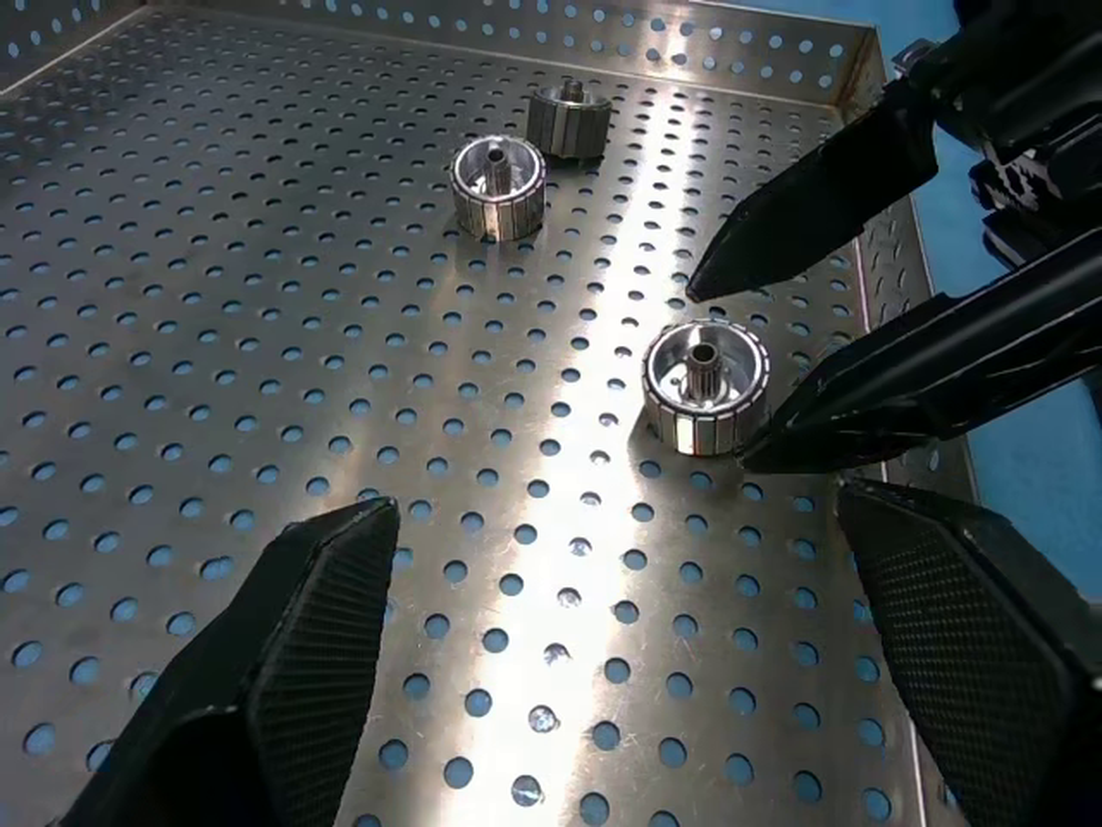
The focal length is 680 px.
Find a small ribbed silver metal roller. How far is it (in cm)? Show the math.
Position in the image: (500, 173)
Edges: (498, 136), (498, 240)
Size in pixels = 240 - 136 = 104 px
Real size ≈ 4.1 cm
Depth = focal length × real size / size in pixels = 680 × 4.1 / 104 = 26.8 cm
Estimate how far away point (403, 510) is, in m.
0.19
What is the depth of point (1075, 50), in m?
0.14
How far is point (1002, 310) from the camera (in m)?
0.12
